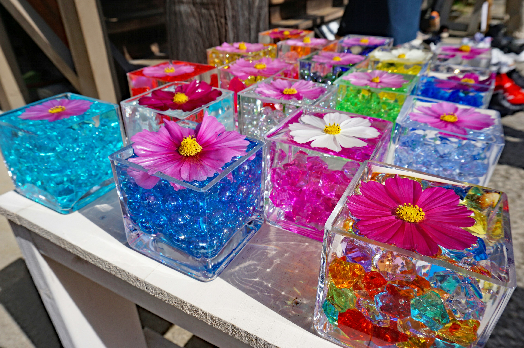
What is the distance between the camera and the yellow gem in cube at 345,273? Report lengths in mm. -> 227
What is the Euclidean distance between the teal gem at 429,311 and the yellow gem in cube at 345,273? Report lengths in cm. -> 4.4
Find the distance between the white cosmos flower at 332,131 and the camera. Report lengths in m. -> 0.291
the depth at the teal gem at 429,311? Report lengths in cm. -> 21.2
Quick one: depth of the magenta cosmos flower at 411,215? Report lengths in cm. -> 22.5
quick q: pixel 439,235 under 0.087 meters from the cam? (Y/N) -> N
